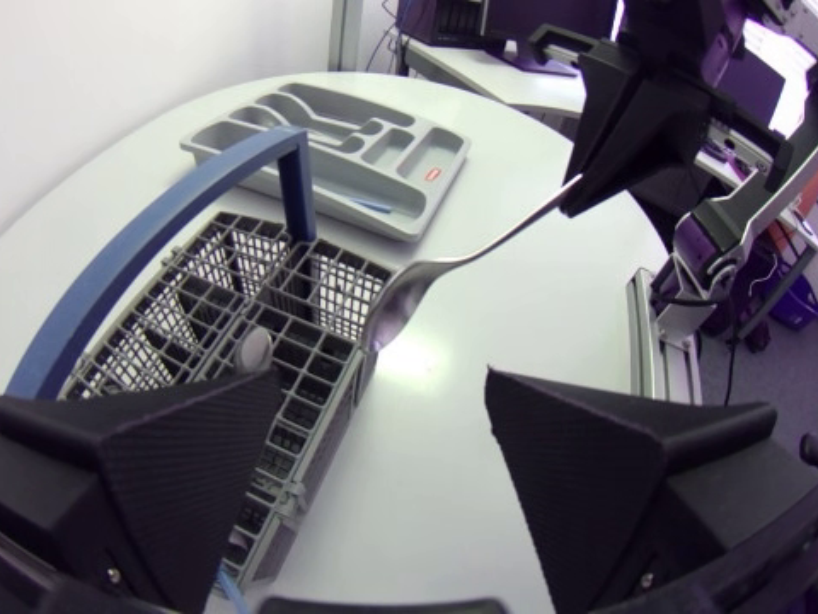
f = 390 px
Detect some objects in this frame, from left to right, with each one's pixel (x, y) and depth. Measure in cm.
1. gray dishwasher cutlery basket: [138, 316], 20.6 cm
2. gray cutlery tray: [380, 185], 48.4 cm
3. black desktop computer: [437, 23], 109.8 cm
4. black computer monitor: [517, 21], 99.3 cm

